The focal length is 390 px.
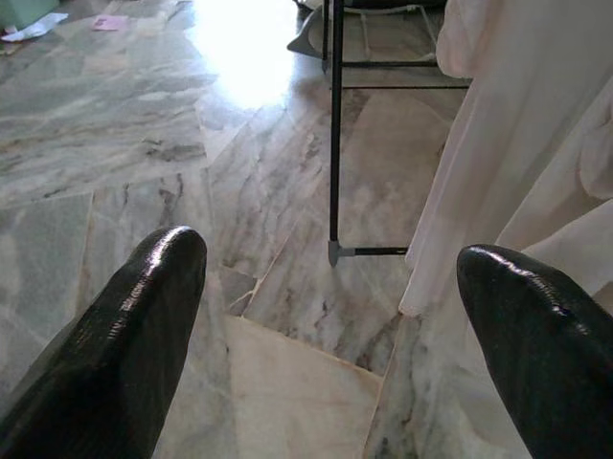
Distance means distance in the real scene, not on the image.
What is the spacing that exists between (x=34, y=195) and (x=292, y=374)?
813 mm

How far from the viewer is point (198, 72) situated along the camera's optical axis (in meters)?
1.32

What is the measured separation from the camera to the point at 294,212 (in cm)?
93.6

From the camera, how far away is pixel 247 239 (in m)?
0.89

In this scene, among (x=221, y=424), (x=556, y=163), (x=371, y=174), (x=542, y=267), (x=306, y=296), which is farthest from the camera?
(x=371, y=174)

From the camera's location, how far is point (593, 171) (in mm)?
268

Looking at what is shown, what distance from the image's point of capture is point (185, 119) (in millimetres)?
1164

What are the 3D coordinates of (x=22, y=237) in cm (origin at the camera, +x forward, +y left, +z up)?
(90.9, 67.9, -2.1)

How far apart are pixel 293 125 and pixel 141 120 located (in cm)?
46.3

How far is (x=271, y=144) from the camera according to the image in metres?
1.08

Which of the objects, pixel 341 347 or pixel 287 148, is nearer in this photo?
pixel 341 347

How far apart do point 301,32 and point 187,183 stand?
65.5 cm

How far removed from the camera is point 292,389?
2.274ft

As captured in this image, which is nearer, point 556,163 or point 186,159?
point 556,163

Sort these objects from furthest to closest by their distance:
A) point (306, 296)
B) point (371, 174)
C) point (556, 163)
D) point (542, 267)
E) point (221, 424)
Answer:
point (371, 174) > point (306, 296) > point (221, 424) > point (556, 163) > point (542, 267)

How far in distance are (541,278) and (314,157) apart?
1.00 metres

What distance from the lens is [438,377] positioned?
2.296 ft

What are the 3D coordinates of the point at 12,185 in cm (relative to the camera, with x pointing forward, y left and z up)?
(101.4, 78.3, 11.6)

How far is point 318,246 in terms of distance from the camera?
87.8cm

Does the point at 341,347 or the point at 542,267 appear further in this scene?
the point at 341,347

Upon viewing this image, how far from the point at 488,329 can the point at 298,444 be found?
2.136ft

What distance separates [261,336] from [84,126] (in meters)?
0.88

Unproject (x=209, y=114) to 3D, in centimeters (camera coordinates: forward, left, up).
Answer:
(117.4, 30.4, 35.0)
